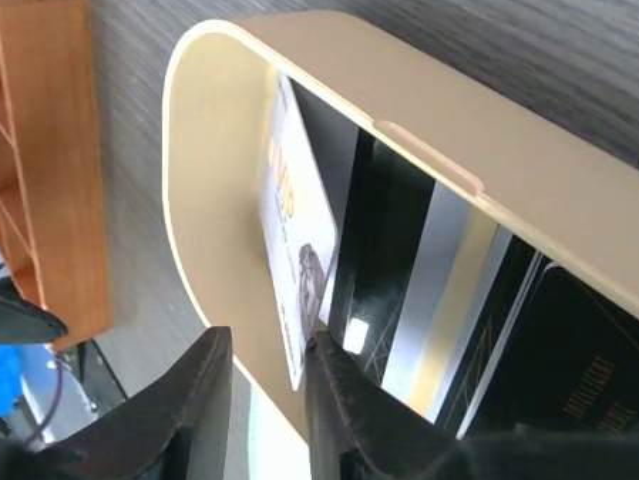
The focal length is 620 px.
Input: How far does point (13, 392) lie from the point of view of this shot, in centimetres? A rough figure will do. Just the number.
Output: 97
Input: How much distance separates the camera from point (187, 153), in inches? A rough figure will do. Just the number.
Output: 7
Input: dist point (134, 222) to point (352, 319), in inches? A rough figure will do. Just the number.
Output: 9
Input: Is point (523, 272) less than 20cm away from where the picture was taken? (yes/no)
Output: yes
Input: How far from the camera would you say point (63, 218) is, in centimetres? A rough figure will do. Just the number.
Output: 38
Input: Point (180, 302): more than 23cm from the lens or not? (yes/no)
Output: yes
